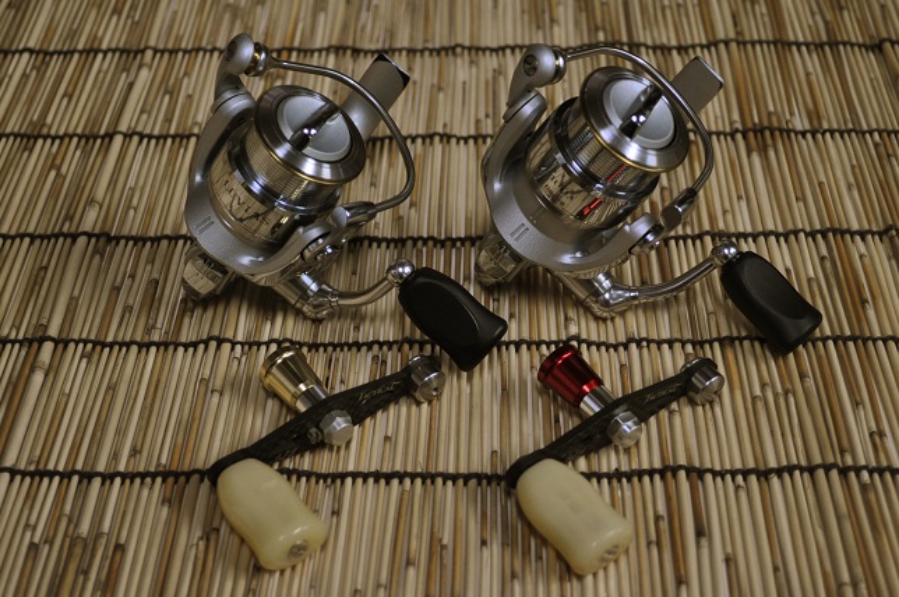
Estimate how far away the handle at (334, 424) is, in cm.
51.5
